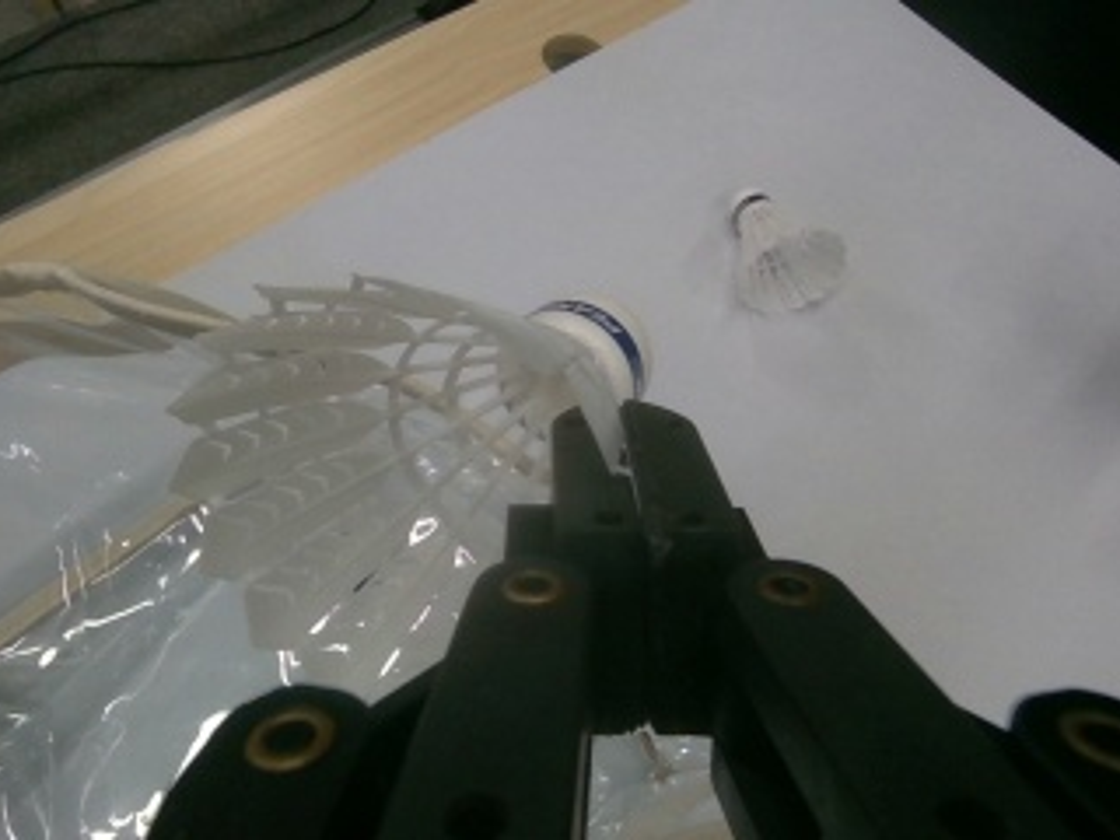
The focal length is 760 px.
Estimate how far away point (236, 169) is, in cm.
46.9
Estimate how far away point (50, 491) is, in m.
0.35
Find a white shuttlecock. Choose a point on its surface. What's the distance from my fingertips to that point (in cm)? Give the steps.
Where the fingertips would meet: pixel (608, 470), depth ~ 11.4 cm
White shuttlecock: pixel (792, 260), depth ~ 46.5 cm
Forward = object depth - fingertip depth = 46.5 - 11.4 = 35.1 cm
Right of the fingertips ~ 14.3 cm
Down from the fingertips ~ -10.5 cm
Distance = sqrt(forward**2 + right**2 + down**2) = sqrt(35.1**2 + 14.3**2 + (-10.5)**2) = 39.3 cm
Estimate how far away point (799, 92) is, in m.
0.54
